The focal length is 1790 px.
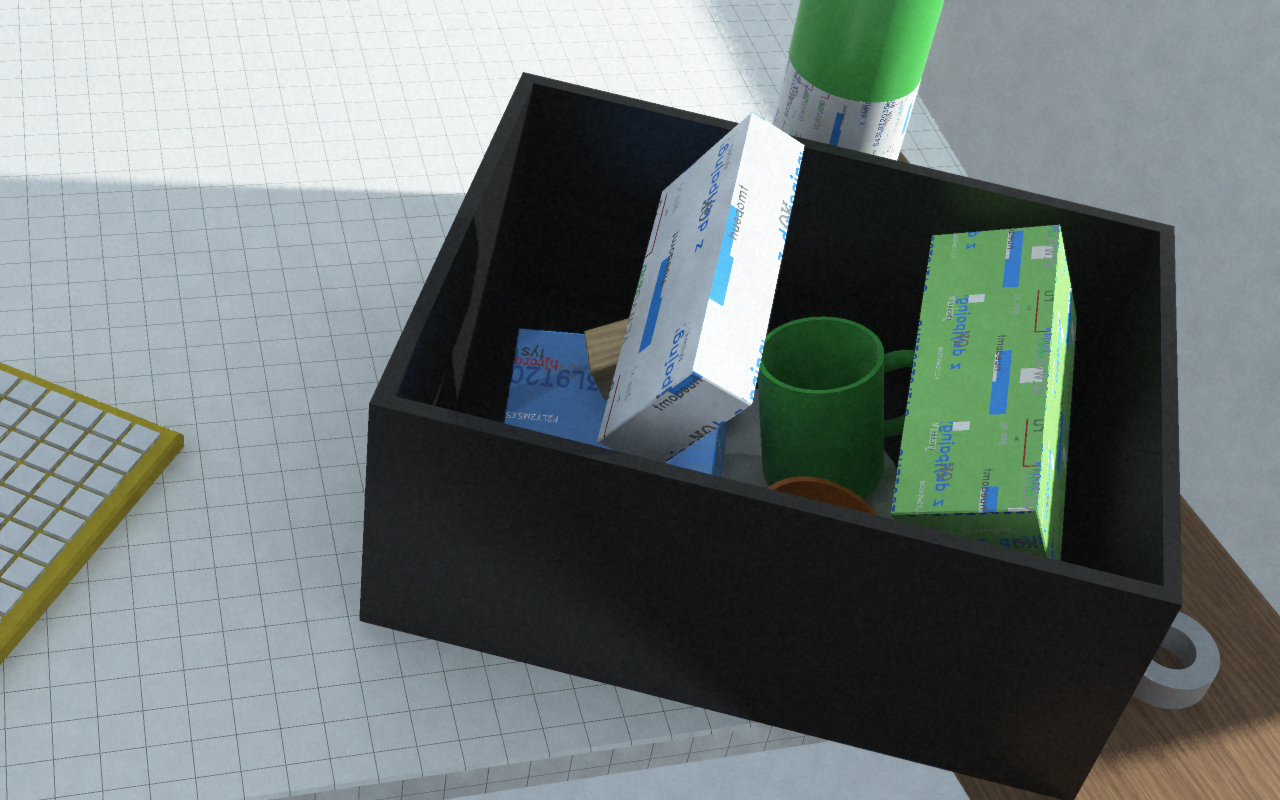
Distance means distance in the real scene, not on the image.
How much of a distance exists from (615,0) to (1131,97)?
0.597 m

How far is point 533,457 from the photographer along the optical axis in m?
0.869

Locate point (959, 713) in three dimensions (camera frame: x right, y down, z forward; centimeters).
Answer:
(16.7, 16.4, 93.4)

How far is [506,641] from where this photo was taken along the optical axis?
971 mm

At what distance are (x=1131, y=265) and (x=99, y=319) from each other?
638mm

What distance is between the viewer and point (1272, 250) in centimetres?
158.6

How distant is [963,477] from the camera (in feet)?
2.959

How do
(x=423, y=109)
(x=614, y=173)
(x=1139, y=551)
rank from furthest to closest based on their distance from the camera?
1. (x=423, y=109)
2. (x=614, y=173)
3. (x=1139, y=551)

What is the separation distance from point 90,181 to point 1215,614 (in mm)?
785

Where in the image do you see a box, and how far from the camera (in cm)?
(991, 391), 93.7 cm

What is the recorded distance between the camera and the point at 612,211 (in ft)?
3.703

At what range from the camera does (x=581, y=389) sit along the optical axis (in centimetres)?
99.9

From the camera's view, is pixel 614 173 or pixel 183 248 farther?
pixel 183 248

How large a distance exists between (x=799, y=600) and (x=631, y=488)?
0.107m

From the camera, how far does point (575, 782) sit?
2.047 meters

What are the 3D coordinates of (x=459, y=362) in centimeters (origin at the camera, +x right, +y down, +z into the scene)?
(-10.6, -2.2, 105.5)

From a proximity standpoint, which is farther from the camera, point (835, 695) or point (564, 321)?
point (564, 321)

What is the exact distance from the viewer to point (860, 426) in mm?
1009
